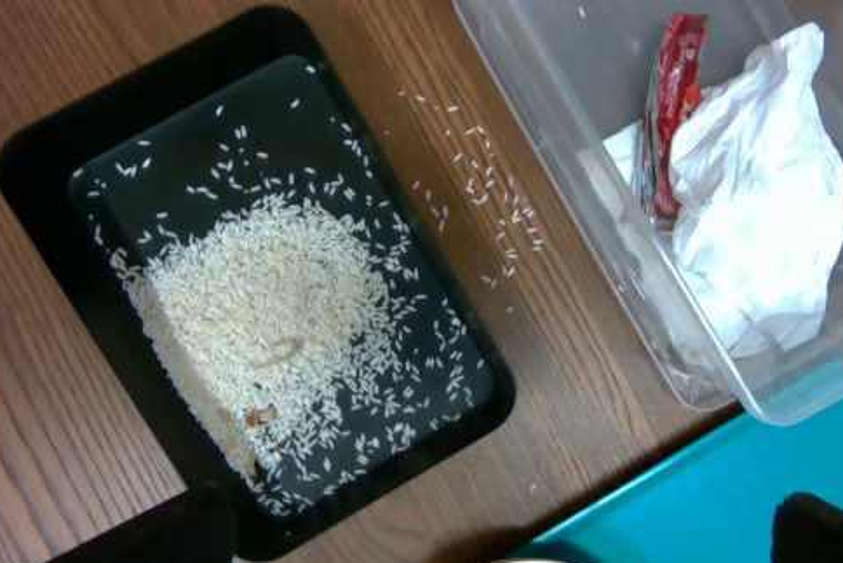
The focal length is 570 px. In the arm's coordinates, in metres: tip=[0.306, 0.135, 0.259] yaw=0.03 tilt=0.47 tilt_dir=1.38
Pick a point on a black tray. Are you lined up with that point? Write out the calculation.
Black tray: at (236, 67)
Where the gripper would land: (459, 371)
Offset right in the image ~ -0.136 m
Offset up in the image ~ 0.183 m
Image right, in the arm's axes = (cos(yaw), sin(yaw)) = (cos(0.03), sin(0.03)) = (1.000, 0.030)
Image up, in the arm's axes = (-sin(yaw), cos(yaw)) = (-0.030, 1.000)
Move = offset right * image right + offset up * image up = -0.136 * (1.000, 0.030) + 0.183 * (-0.030, 1.000) = (-0.141, 0.179) m
New position = tip + move = (0.306, 0.135) + (-0.141, 0.179) = (0.165, 0.314) m
Length of the move = sqrt((-0.141)**2 + 0.179**2) = 0.228 m
Lined up (within 0.02 m)? 0.228 >= 0.02, so no
